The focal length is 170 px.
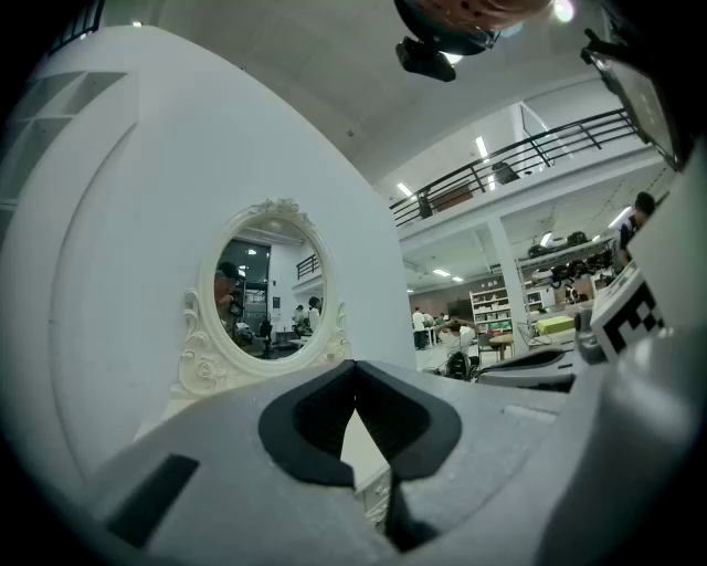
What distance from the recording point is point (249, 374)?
1.432ft

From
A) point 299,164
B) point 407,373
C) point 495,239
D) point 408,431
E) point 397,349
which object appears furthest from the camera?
point 495,239

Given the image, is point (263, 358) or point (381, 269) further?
point (381, 269)

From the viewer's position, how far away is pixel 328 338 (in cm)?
67.8

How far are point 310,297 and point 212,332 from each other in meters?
0.402

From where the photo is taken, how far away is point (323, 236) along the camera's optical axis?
0.788 metres

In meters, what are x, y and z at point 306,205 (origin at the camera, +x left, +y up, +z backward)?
(0.229, 0.368, -0.748)

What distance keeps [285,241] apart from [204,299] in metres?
0.390

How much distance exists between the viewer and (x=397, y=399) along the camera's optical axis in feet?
0.220

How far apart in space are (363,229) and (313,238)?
45.5 centimetres

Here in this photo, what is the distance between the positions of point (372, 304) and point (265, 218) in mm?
706

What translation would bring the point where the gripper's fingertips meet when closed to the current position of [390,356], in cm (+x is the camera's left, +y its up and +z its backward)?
(-22.1, -42.1, -86.7)

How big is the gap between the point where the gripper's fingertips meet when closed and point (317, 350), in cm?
58.5

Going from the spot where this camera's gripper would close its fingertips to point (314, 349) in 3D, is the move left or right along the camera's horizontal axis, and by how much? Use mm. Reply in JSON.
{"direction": "left", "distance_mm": 164}

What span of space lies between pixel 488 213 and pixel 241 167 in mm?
3605

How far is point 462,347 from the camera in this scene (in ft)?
7.715

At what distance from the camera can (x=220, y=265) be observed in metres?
0.466

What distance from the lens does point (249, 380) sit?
1.422 ft

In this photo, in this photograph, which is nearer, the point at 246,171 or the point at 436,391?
the point at 436,391

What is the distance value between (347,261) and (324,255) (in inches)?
6.11

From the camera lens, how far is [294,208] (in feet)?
2.192

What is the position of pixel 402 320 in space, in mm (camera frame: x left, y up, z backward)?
(-364, -293, -1201)

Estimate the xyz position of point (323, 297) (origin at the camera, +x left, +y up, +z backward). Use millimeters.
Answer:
(142, -78, -756)

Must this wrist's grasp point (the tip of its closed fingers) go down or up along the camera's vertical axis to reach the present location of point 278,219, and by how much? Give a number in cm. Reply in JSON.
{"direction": "up", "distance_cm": 31.5}

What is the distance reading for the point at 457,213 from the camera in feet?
9.468

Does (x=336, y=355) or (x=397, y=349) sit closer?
(x=336, y=355)

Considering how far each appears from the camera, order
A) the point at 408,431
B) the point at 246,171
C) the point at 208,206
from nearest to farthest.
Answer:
the point at 408,431 < the point at 208,206 < the point at 246,171
